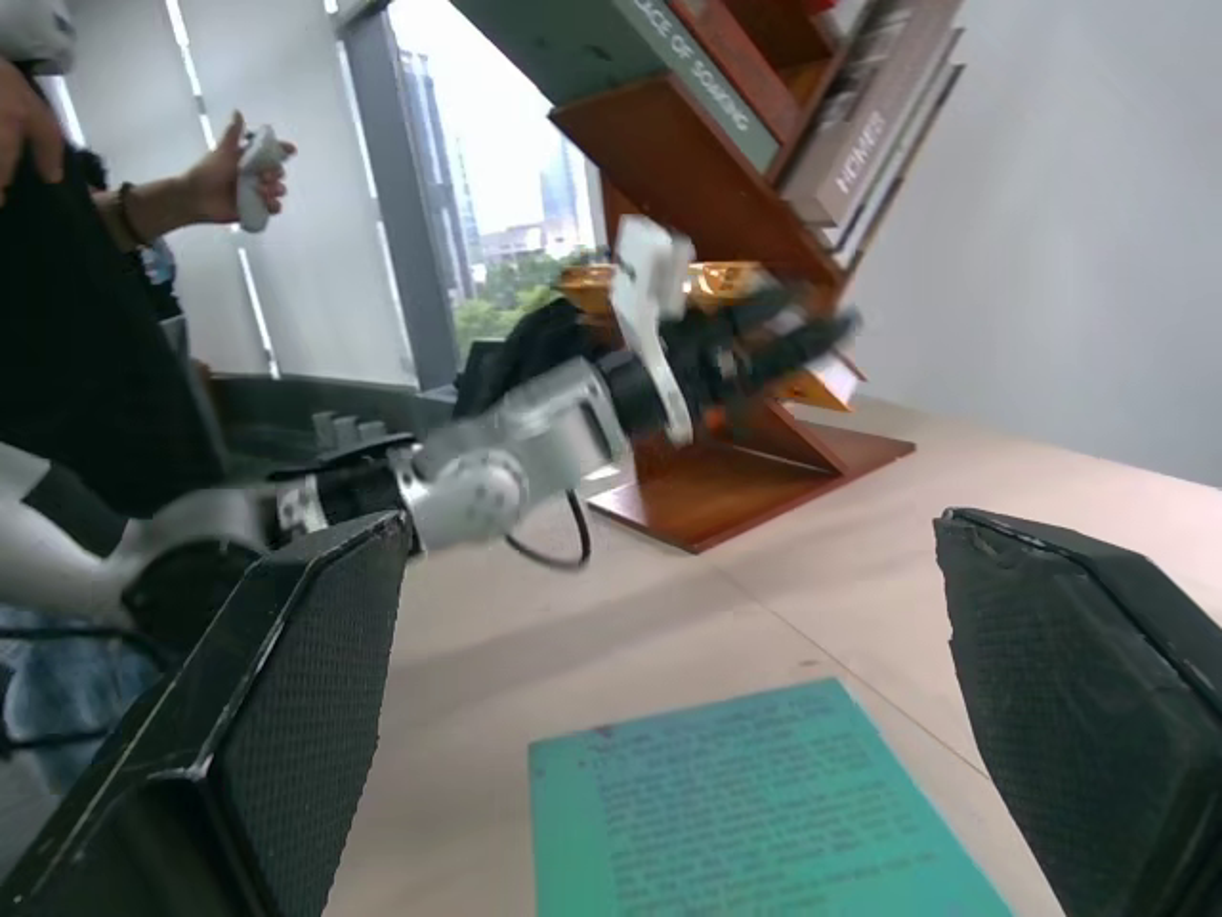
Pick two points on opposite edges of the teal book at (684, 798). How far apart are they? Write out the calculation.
Actual span: about 16.6 cm
Endpoints: (531, 798), (925, 798)
Span in pixels = 925 - 531 = 394 px
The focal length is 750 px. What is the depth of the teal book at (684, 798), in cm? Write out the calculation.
Distance from the camera = focal length * actual span / span in pixels = 750 * 16.6 / 394 = 31.6 cm
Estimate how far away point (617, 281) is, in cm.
41.3
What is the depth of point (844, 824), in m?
0.29
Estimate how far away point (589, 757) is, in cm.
35.1
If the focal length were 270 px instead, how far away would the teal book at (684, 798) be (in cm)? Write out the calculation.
Distance from the camera = focal length * actual span / span in pixels = 270 * 16.6 / 394 = 11.4 cm
